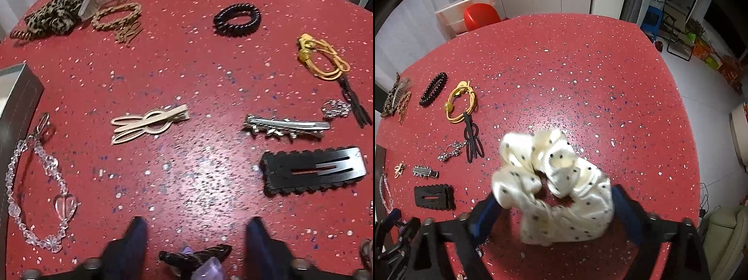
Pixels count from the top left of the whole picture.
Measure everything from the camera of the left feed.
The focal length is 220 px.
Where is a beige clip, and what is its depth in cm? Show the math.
Pixel: (148, 125)
Endpoints: (113, 131), (188, 113)
Apparent size = sqrt((188 - 113)^2 + (131 - 113)^2) = 77 px
Actual size ≈ 5.4 cm
Distance from the camera = focal length * actual size / apparent size = 220 * 5.4 / 77 = 15.4 cm
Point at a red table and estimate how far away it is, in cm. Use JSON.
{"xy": [194, 63], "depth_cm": 17.0}
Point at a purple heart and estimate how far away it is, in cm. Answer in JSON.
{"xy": [197, 264], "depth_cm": 9.7}
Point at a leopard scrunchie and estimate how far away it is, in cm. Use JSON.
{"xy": [59, 10], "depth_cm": 17.1}
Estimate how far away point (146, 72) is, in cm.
16.6
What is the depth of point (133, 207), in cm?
12.9
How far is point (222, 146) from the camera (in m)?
0.144
